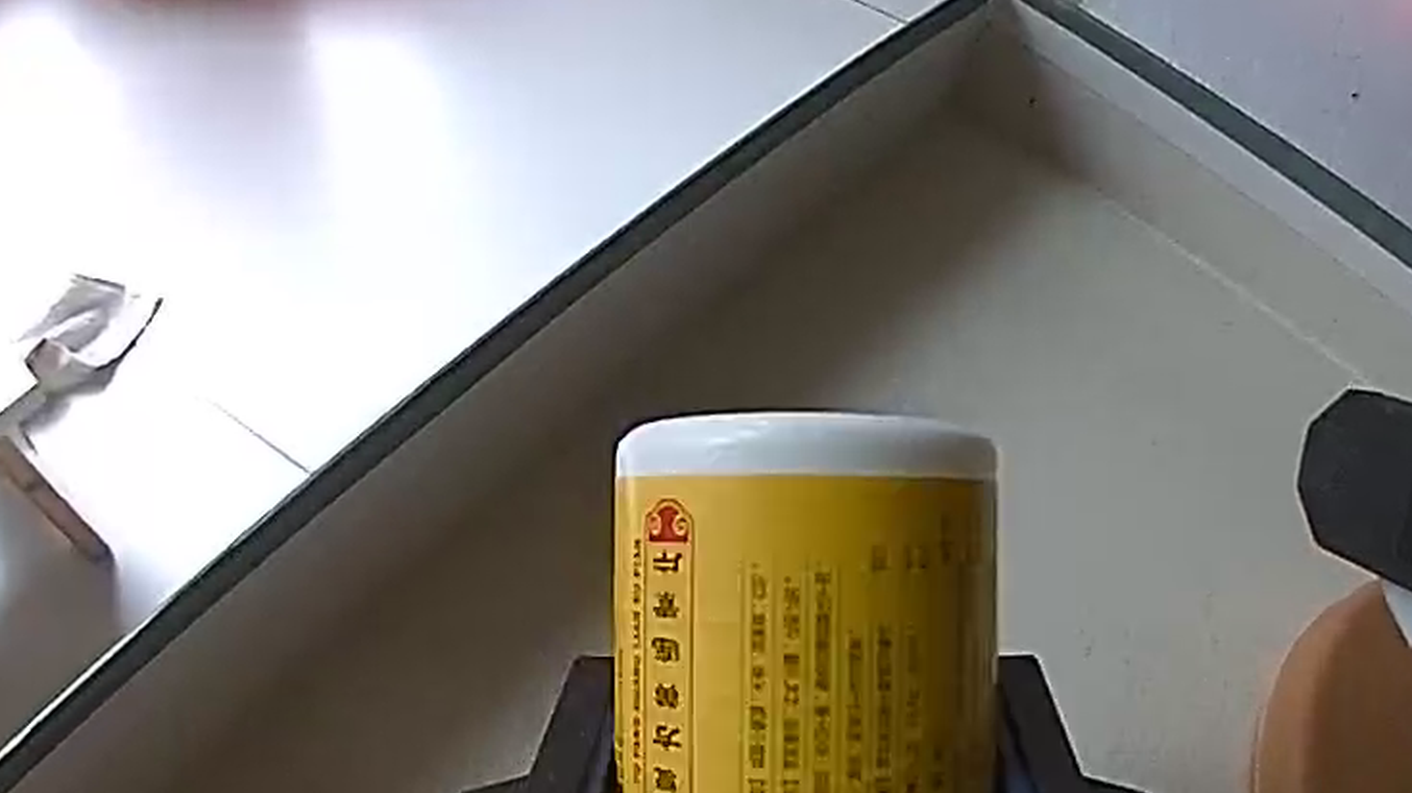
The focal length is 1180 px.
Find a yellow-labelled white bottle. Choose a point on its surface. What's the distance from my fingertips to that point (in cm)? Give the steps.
Where the fingertips would meet: pixel (798, 704), depth ~ 13.1 cm
Yellow-labelled white bottle: pixel (803, 563), depth ~ 9.1 cm
Forward = object depth - fingertip depth = 9.1 - 13.1 = -4.0 cm
Right of the fingertips ~ 0.0 cm
Down from the fingertips ~ -2.2 cm
Distance = sqrt(forward**2 + right**2 + down**2) = sqrt((-4.0)**2 + 0.0**2 + (-2.2)**2) = 4.6 cm
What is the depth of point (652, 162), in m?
1.004
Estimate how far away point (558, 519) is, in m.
0.178
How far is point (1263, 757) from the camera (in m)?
0.163
